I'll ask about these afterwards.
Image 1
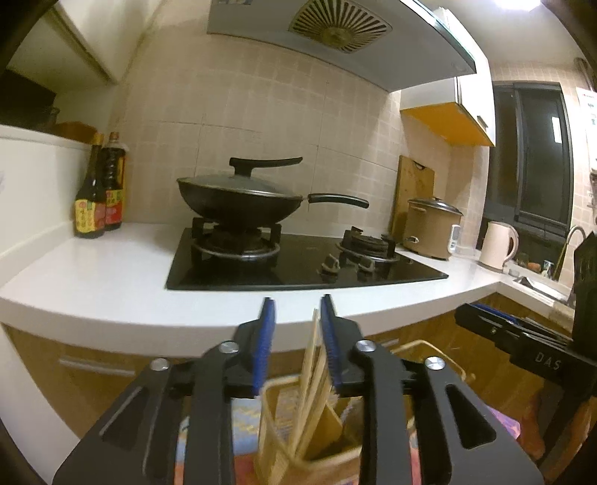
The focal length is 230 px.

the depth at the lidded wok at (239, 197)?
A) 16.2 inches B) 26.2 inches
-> A
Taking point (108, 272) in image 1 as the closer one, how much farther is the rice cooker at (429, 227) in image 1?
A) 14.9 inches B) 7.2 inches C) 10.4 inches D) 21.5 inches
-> D
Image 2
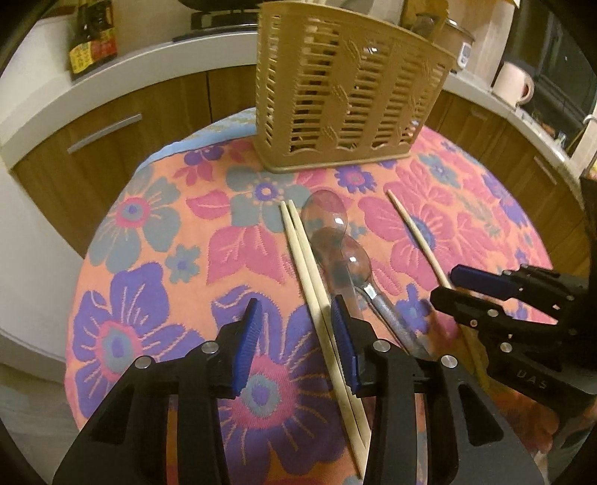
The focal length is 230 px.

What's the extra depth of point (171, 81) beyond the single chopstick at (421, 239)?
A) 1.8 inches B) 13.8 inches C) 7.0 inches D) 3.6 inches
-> A
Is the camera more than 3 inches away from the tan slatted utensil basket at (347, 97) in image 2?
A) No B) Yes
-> B
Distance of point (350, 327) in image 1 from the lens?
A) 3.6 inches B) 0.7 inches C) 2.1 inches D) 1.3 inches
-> A
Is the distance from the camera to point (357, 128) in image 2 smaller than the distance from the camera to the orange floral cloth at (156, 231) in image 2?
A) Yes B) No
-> B
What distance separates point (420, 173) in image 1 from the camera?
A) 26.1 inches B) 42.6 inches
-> B
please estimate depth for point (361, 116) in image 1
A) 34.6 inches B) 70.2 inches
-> A
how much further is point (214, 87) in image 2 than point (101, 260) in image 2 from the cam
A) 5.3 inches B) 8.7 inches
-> A
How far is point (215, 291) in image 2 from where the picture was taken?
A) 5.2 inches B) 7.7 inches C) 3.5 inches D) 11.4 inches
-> A
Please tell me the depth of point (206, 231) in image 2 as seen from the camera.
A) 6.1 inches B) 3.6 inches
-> A
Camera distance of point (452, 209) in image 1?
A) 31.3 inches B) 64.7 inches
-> A
